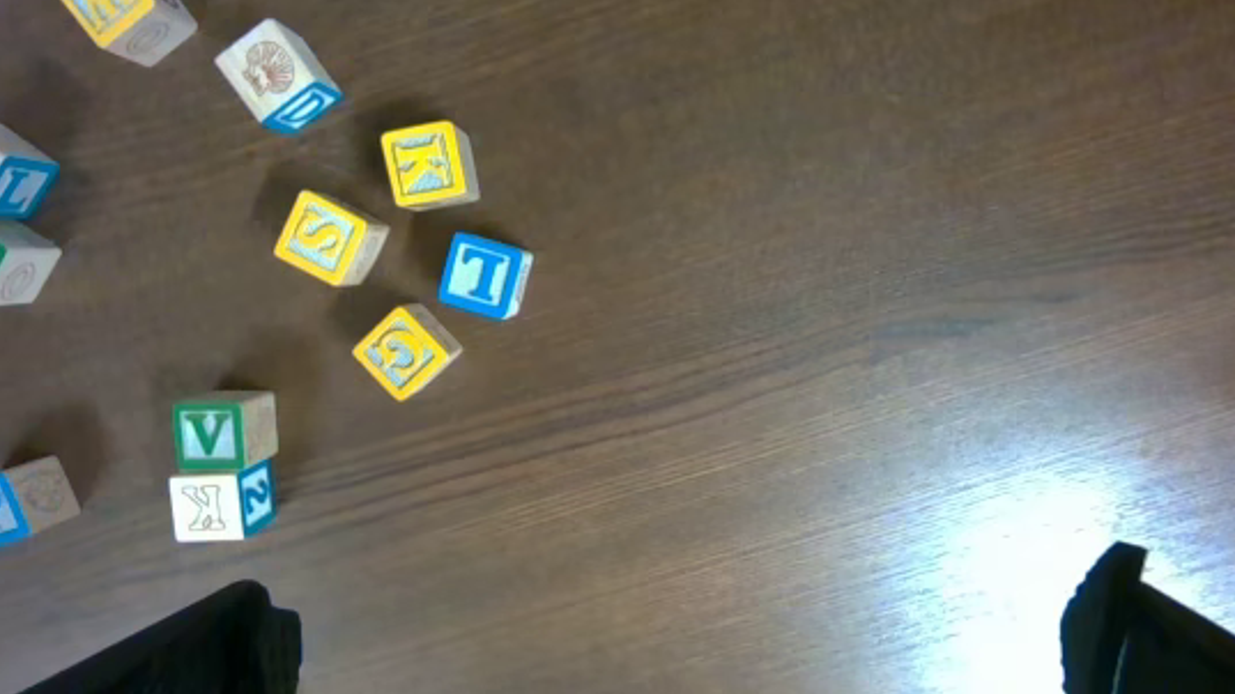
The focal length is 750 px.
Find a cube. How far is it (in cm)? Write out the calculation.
Pixel: (410, 348)
Endpoints: (377, 378), (438, 321)
Span in the image = sqrt((438 - 377)^2 + (378 - 321)^2) = 83 px
Actual span ≈ 3.5 cm
Distance from the camera = focal length * actual span / span in the image = 750 * 3.5 / 83 = 31.6 cm
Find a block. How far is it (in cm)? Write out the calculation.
Pixel: (288, 90)
Endpoints: (247, 103), (312, 52)
Span in the image = sqrt((312 - 247)^2 + (103 - 52)^2) = 83 px
Actual span ≈ 3.4 cm
Distance from the camera = focal length * actual span / span in the image = 750 * 3.4 / 83 = 30.7 cm
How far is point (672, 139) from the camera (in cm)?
33.7
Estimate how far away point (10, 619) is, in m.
0.361
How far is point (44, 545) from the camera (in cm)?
35.7
